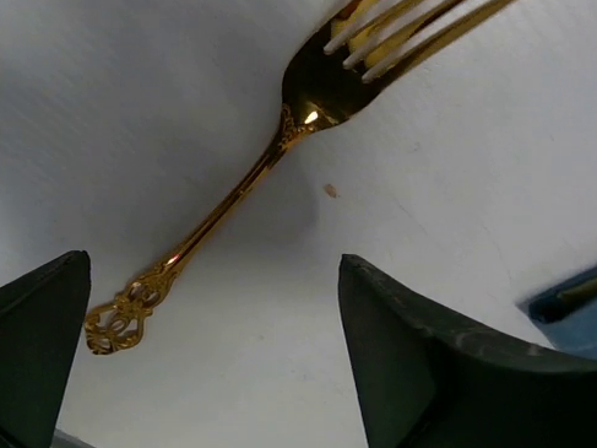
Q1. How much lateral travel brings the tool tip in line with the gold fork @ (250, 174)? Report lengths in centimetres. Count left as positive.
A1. -1.2

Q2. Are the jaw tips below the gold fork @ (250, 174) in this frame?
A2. yes

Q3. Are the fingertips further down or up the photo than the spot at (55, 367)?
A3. up

